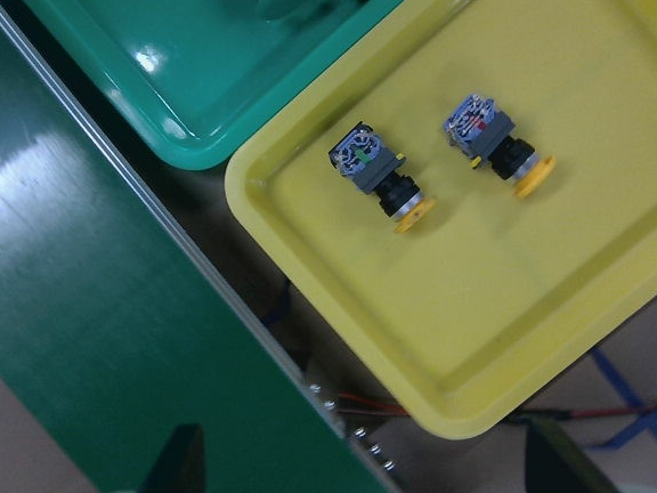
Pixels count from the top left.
From where the picture was taken, the yellow tray at (594, 255) is about 15.0 in away.
The camera sees pixel (113, 83) at a depth of 14.1 in.
Between pixel (617, 267) and pixel (74, 105), the one that comes first in depth is pixel (74, 105).
Taking depth into account, the yellow tray at (594, 255) and pixel (86, 18) are 16.0 in apart.
The camera is separated from pixel (456, 137) by 14.0 in.
The image puts pixel (634, 362) at a depth of 15.3 in.
